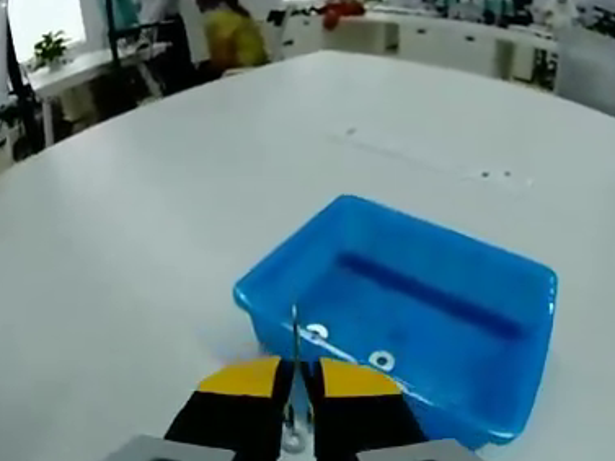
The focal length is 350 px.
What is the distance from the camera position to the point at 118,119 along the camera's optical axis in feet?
2.016

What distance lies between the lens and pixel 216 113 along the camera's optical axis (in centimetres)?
58.1

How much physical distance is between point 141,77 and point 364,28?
83.60 inches

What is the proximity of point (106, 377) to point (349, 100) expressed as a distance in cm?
57.4

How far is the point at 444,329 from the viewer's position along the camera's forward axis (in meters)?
0.215

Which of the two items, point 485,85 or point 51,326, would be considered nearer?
point 51,326

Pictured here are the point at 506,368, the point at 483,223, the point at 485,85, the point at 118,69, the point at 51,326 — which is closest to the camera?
the point at 506,368

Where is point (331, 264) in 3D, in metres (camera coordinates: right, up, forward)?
(0.019, -0.026, 0.264)

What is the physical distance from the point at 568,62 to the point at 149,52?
89.19 inches

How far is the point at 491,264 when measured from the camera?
201 mm

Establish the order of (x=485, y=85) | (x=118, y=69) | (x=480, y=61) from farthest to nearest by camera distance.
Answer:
(x=480, y=61) → (x=118, y=69) → (x=485, y=85)

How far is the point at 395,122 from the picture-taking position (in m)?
0.502

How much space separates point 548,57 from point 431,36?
2.468 m

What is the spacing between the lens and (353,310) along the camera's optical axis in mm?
235

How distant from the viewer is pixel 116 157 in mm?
463

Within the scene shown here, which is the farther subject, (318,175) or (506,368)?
(318,175)

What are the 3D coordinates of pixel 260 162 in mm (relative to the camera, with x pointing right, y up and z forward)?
(-59, 84, 419)

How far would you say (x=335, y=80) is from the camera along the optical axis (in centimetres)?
71.4

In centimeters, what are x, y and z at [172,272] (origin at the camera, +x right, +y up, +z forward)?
(-11.2, -3.7, 27.3)

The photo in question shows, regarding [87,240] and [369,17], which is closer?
[87,240]

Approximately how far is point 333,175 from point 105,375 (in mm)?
304

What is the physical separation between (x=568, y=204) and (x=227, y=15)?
5.982 feet

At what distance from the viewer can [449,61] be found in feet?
7.108
